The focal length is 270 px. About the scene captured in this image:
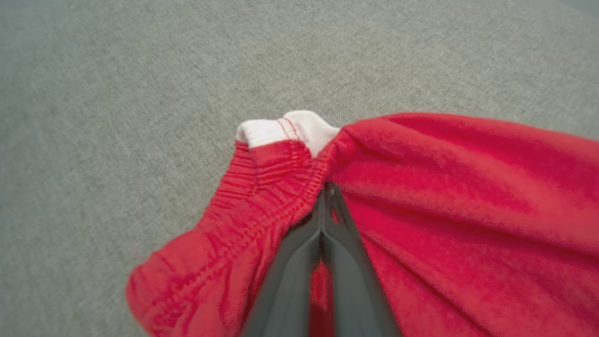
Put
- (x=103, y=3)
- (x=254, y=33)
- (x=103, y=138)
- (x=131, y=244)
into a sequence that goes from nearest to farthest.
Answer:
(x=131, y=244), (x=103, y=138), (x=254, y=33), (x=103, y=3)

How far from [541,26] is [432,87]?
107 mm

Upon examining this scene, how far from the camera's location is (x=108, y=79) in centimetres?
14.4

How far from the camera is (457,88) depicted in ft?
0.425

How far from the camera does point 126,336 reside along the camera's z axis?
0.088 metres

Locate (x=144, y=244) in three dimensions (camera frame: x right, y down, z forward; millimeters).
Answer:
(-57, 28, 101)

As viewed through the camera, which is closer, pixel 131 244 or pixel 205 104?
pixel 131 244

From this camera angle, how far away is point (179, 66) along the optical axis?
14.5 centimetres

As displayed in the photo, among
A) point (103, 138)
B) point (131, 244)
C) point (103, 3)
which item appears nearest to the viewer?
point (131, 244)

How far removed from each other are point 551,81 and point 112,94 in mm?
226

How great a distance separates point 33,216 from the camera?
112mm

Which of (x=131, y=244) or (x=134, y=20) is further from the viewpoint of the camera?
(x=134, y=20)

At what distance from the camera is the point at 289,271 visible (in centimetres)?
6.7

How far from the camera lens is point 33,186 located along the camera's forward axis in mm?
119

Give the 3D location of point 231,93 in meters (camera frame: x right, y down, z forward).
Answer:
(-0.033, -0.037, 0.133)

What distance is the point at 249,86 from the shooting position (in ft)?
0.443

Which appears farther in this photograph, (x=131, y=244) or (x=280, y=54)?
(x=280, y=54)

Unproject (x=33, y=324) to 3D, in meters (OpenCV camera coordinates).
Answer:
(-0.093, 0.055, 0.093)

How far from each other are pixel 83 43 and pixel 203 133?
0.111 meters

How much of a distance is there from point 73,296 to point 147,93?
93 mm

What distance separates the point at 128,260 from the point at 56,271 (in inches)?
1.13

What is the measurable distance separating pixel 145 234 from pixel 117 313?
0.027 m

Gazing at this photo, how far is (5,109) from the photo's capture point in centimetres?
14.2
